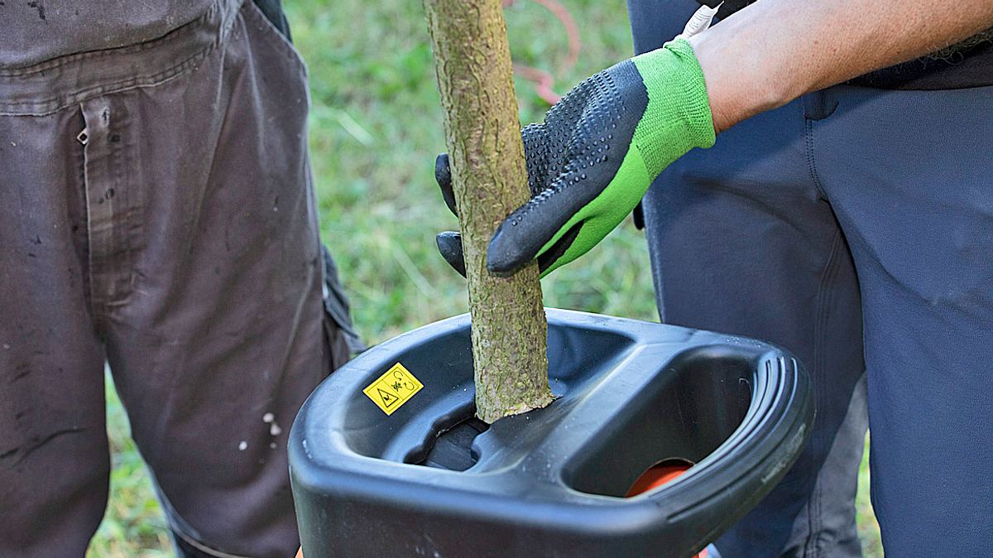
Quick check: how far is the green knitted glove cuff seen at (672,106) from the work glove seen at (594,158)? ~6.6 cm
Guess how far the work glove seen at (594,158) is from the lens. ~97.4 cm
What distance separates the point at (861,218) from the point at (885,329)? ~8.0 cm
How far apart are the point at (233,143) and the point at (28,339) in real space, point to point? ~21.0 cm
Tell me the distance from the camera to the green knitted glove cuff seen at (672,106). ~99.9 cm
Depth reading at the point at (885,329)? ~111.4 cm
